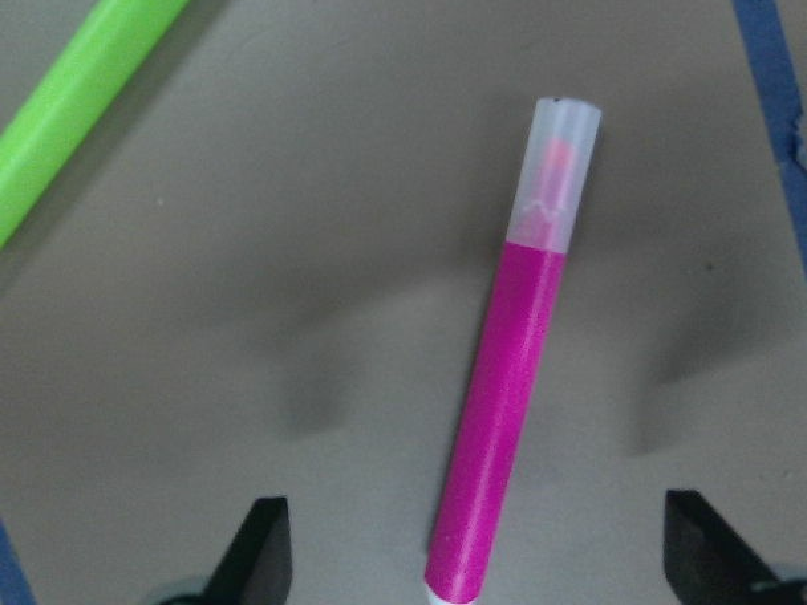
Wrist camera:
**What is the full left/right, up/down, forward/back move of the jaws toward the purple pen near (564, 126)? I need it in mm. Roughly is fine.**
Go 20 mm to the right, 96 mm up and 7 mm back.

